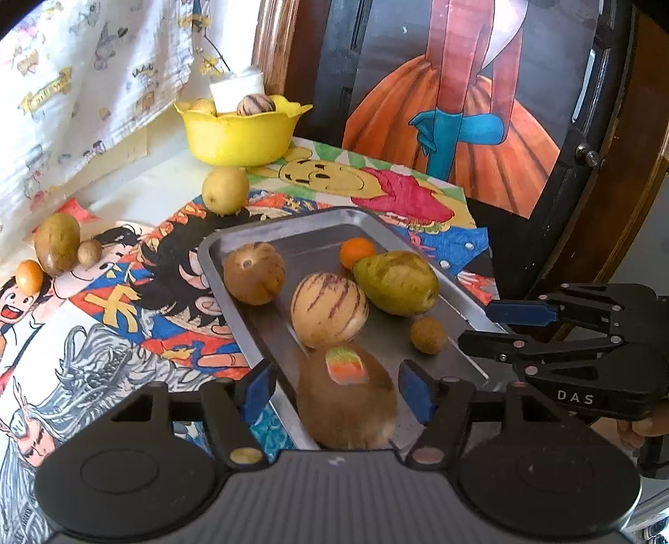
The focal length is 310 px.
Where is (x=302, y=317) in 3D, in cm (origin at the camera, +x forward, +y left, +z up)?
(19.6, 2.2, -1.7)

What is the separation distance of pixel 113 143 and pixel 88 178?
5.8cm

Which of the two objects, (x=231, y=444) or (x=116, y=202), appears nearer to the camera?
(x=231, y=444)

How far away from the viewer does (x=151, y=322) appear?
20.3cm

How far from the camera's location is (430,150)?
0.73 m

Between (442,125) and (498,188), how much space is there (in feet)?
0.79

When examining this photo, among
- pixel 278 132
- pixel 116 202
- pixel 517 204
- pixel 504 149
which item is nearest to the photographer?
pixel 116 202

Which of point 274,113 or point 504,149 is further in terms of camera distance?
point 504,149

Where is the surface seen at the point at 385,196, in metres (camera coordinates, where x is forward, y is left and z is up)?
(0.441, -0.071, 0.139)

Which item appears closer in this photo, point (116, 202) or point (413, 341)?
point (413, 341)

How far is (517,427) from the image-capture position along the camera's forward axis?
0.206ft

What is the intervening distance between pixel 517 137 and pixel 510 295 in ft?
1.81

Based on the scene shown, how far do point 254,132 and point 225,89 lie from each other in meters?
0.08

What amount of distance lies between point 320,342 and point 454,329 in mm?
125

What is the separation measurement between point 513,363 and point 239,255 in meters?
0.20

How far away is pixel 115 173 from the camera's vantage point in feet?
1.12

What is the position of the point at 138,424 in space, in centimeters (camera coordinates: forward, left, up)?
(6.1, 5.0, -3.4)

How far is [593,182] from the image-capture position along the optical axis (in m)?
0.63

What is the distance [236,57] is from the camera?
1.518 ft

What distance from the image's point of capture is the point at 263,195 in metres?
0.37

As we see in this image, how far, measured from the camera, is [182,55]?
329 mm

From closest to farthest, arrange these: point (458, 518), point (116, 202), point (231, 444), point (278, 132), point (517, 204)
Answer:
point (458, 518), point (231, 444), point (116, 202), point (278, 132), point (517, 204)

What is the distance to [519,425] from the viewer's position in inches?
2.49
